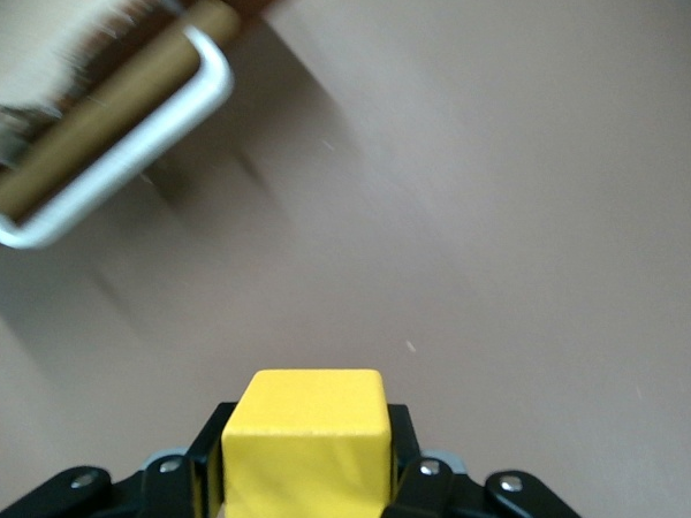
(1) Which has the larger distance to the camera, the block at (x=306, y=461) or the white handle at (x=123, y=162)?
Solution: the white handle
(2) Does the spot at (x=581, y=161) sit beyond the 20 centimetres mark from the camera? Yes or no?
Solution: yes
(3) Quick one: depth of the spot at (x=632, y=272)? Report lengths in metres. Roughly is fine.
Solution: roughly 0.37 metres
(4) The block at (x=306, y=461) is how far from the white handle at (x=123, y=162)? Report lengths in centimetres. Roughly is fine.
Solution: roughly 19 centimetres
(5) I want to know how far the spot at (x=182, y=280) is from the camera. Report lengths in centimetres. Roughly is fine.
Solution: roughly 40 centimetres
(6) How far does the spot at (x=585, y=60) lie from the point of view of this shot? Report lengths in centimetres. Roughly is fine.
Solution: roughly 38 centimetres
